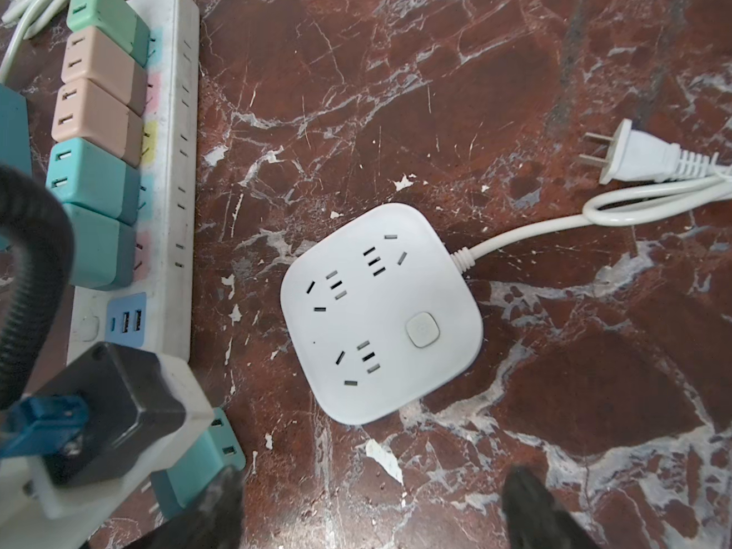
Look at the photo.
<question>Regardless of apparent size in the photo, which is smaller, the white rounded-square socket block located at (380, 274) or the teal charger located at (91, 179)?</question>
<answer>teal charger</answer>
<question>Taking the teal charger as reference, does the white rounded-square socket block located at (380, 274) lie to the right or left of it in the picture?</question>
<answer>right</answer>
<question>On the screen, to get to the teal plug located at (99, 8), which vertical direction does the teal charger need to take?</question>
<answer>up</answer>
